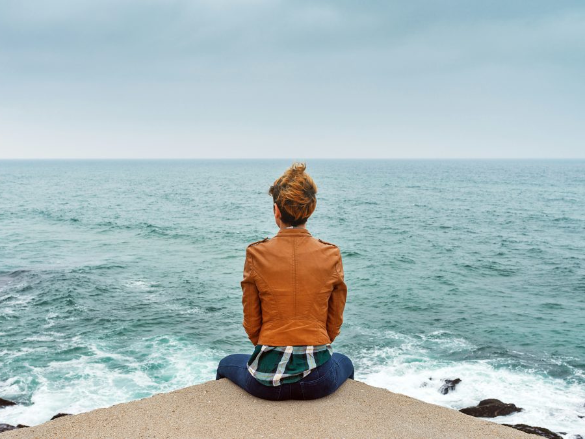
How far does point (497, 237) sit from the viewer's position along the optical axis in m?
40.0

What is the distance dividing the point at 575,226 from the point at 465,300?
96.8ft

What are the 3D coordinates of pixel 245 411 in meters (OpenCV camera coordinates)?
(-0.51, 2.07, 5.17)

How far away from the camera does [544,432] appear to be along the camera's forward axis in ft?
35.9

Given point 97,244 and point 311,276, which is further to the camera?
point 97,244

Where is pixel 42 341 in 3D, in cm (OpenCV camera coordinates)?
(-892, 434, 1705)

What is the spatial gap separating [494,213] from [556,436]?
159ft

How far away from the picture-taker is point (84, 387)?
1383 centimetres

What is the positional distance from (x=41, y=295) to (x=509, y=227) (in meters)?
40.0

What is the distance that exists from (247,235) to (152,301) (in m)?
19.5

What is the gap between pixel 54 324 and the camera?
18.7 meters

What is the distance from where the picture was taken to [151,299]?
2223cm

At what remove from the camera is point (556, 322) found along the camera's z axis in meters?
20.0

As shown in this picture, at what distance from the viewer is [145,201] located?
71815mm

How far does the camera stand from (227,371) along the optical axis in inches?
232

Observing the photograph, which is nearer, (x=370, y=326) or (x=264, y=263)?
(x=264, y=263)

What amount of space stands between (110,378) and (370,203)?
55.9 metres

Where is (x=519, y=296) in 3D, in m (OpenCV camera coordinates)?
(11.15, 3.81, 23.58)

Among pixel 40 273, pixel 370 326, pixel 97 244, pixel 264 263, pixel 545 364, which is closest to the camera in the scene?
pixel 264 263

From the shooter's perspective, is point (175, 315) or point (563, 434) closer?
point (563, 434)

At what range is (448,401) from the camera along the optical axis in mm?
13550

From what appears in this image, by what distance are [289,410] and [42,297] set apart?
20.3m

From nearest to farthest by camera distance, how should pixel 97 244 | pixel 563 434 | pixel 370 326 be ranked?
pixel 563 434 < pixel 370 326 < pixel 97 244
